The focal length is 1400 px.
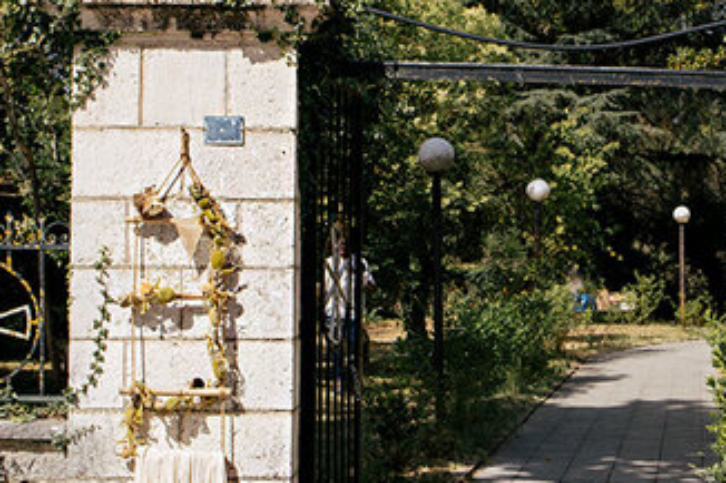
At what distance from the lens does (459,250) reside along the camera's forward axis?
80.5ft

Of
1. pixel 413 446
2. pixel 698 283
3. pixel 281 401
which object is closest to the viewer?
pixel 281 401

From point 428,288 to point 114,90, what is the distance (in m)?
14.1

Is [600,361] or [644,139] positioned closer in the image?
[600,361]

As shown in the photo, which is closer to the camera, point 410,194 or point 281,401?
point 281,401

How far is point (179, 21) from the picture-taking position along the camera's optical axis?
19.0 feet

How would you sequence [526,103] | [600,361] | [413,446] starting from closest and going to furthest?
1. [413,446]
2. [600,361]
3. [526,103]

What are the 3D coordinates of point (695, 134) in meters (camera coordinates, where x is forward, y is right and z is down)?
(30.07, 7.29, -2.34)

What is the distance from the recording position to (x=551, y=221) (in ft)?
86.1

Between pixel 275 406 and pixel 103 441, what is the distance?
73 centimetres

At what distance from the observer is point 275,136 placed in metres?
5.76

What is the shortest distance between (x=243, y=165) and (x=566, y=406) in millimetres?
10788

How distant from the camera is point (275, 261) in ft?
18.9

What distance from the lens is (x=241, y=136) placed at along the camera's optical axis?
577 centimetres

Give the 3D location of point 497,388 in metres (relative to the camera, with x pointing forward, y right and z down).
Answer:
(16.10, 1.56, 1.69)

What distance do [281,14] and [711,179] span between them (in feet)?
90.4

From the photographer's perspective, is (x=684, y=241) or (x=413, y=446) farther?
(x=684, y=241)

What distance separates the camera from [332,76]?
627 cm

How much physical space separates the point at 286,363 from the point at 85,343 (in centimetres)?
82

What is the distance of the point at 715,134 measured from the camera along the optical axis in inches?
1178

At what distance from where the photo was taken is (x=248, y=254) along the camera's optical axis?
5775 millimetres

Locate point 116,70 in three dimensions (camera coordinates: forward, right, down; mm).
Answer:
(5842, -1000, -704)

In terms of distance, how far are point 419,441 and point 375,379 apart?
171 inches
